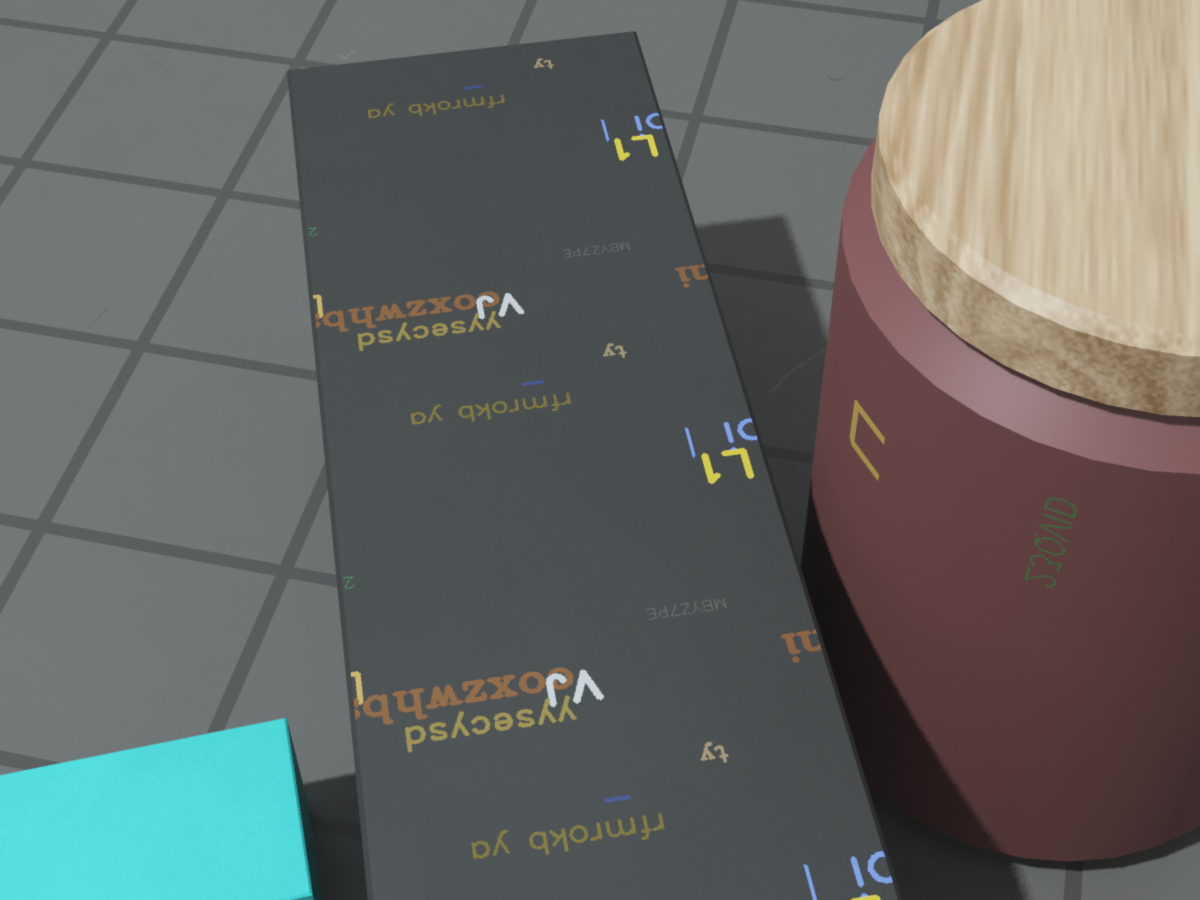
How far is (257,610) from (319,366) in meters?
0.074

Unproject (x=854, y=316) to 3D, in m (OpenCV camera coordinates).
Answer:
(0.037, -0.019, 0.266)

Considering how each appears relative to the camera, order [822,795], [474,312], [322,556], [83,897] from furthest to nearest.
[322,556], [474,312], [83,897], [822,795]

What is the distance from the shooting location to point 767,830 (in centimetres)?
24.8

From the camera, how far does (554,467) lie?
0.291 m

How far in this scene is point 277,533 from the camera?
1.226 ft

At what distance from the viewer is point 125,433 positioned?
0.392m

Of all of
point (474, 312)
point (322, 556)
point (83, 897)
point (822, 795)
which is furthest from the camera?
point (322, 556)

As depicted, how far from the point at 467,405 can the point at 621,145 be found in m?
0.070

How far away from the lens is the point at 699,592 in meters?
0.275

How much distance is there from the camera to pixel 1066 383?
23.9 cm

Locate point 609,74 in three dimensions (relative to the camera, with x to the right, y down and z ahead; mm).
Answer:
(2, -73, 357)

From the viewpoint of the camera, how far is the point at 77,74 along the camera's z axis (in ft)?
1.553

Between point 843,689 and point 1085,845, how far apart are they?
4.8cm

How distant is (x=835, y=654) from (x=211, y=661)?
4.76 inches

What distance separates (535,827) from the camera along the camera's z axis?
9.81 inches

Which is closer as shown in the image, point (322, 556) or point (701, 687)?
point (701, 687)

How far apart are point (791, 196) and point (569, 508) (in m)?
0.176

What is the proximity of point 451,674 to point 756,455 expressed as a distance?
0.203ft

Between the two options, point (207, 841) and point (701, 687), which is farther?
point (207, 841)

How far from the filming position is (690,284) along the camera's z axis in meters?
0.318

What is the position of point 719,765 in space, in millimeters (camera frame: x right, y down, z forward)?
(17, 44, 255)
